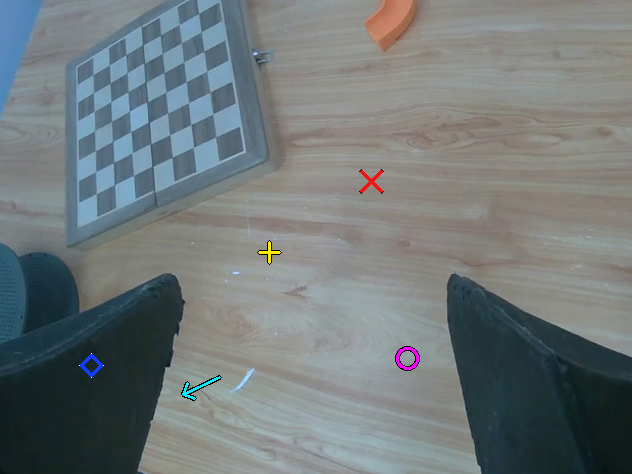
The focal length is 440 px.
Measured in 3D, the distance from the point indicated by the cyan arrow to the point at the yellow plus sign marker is 16.6 centimeters.
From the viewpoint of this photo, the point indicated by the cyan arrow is 44.3 centimeters away.
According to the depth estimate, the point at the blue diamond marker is 9.4 centimeters from the camera.
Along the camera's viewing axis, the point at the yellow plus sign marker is 44.3 centimeters out.
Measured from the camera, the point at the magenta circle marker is 36.3 centimeters away.
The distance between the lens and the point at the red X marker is 41.6 centimeters.
